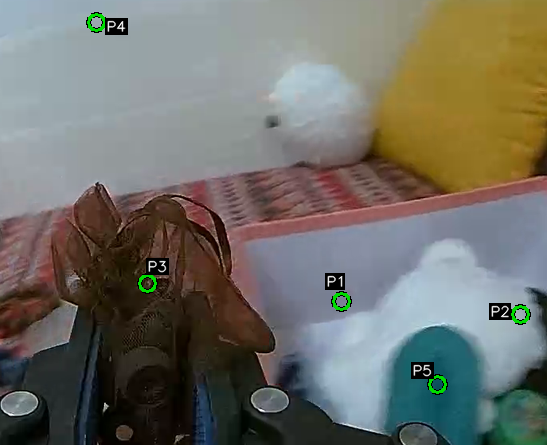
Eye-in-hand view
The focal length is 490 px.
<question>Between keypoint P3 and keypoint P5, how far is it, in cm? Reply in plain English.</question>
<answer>Straight-line distance, keypoint P5 to keypoint P3: 26.6 centimetres.</answer>
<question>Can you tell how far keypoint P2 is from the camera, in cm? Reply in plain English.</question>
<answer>From the viewpoint of this photo, keypoint P2 is 37.2 centimetres away.</answer>
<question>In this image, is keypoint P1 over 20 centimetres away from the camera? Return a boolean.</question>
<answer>True</answer>
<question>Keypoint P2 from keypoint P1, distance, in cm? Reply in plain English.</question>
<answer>Measured in 3D, the distance from keypoint P2 to keypoint P1 is 19.0 centimetres.</answer>
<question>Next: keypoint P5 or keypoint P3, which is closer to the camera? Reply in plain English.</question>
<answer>The nearer to the camera, of keypoint P5 and keypoint P3, is keypoint P3.</answer>
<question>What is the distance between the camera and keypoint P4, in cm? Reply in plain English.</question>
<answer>The estimated depth of keypoint P4 from the camera is 76.2 centimetres.</answer>
